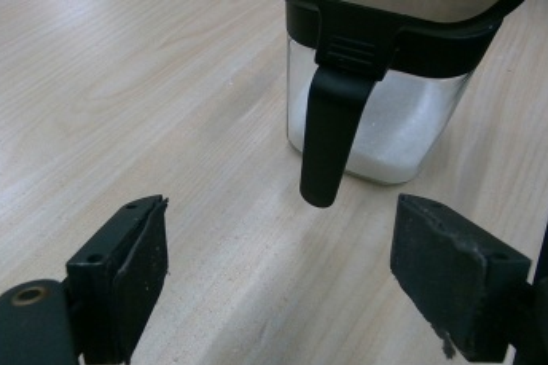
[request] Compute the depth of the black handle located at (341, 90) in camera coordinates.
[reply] 0.112 m
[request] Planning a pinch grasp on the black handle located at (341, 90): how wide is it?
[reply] 0.016 m
